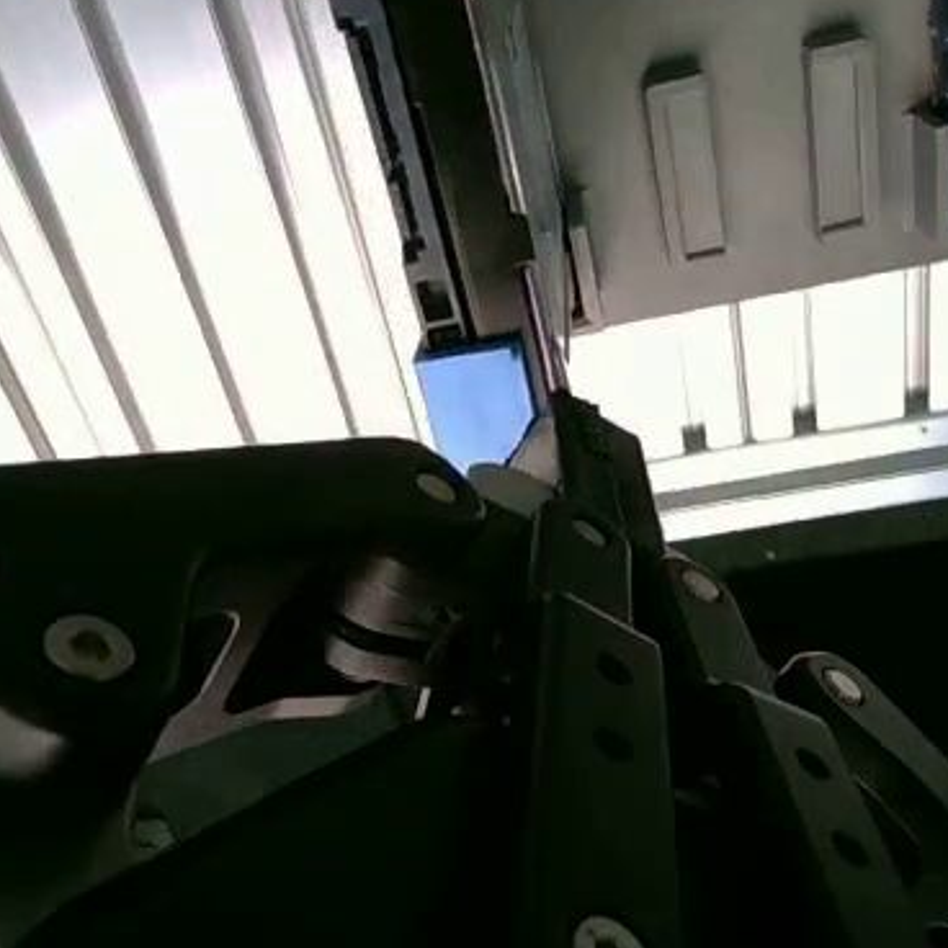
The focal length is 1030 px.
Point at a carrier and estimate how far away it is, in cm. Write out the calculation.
Pixel: (472, 398)
Edges: (427, 404), (530, 382)
Apparent span = √((530 - 427)² + (404 - 382)²) = 105 px
Physical span ≈ 2.0 cm
Depth = focal length × physical span / apparent span = 1030 × 2.0 / 105 = 19.6 cm
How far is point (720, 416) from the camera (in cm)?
36.8
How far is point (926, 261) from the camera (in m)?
0.33
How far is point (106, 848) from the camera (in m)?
0.08
